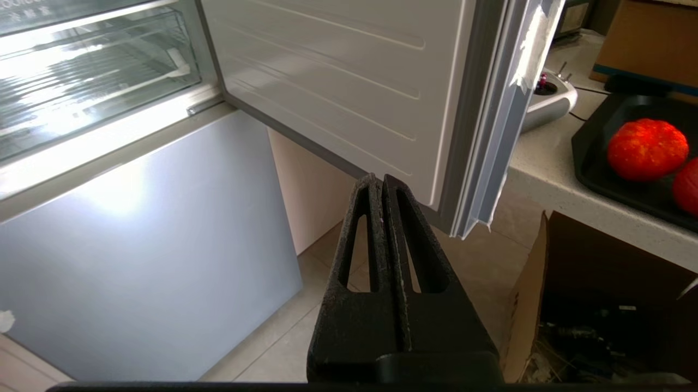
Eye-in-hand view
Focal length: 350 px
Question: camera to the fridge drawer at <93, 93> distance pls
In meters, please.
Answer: 0.625 m

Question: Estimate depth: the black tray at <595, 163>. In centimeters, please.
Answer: 49.7 cm

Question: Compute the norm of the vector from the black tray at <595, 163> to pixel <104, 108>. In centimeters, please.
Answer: 82.5 cm

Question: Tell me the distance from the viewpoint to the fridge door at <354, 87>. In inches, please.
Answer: 17.2 in

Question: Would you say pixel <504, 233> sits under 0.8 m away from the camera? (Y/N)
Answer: N

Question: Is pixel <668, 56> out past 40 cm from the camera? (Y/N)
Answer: Y

